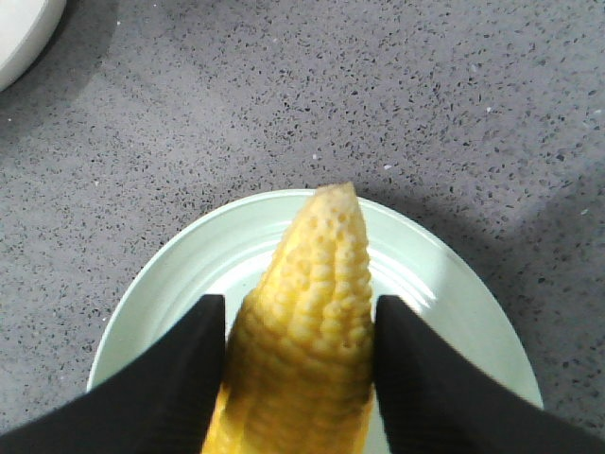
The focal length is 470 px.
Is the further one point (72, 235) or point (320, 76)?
point (72, 235)

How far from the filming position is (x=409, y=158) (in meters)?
0.225

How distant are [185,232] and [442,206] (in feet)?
0.395

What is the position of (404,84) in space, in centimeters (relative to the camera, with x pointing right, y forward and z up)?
(5.1, 23.9, 6.5)

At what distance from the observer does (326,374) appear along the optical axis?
0.357 feet

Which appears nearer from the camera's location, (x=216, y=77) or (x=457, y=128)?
(x=457, y=128)

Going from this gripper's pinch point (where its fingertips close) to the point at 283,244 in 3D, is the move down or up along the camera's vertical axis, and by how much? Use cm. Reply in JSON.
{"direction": "up", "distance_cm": 2.2}

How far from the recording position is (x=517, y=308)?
188 millimetres

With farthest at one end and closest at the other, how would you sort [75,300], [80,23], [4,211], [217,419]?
[80,23] > [4,211] > [75,300] > [217,419]

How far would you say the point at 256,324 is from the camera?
0.363ft

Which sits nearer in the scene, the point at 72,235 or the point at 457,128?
the point at 457,128

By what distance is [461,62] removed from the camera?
0.232 meters

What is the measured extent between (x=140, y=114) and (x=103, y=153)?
0.112 feet

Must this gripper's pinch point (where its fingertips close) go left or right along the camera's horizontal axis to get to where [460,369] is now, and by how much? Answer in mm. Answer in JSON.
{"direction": "right", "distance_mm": 28}

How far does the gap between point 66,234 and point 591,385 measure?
0.920 feet

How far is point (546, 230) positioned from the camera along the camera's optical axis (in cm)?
19.4

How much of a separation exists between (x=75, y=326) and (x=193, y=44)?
0.604 feet

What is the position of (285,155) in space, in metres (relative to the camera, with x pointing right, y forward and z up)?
(-0.010, 0.251, 0.030)

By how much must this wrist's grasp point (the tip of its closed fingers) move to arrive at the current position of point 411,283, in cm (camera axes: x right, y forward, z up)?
(4.4, 7.1, 0.0)

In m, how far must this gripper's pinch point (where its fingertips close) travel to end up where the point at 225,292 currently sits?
0.111

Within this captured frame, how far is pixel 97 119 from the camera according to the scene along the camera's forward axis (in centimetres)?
30.8

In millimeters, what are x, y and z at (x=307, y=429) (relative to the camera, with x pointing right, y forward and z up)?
(1, 111, -52)

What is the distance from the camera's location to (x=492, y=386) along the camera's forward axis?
0.258 ft

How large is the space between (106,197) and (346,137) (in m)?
0.152

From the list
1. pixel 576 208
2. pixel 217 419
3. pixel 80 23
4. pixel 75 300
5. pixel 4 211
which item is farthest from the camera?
pixel 80 23

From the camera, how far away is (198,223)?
22.2cm

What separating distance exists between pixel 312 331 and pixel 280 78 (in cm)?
19.0
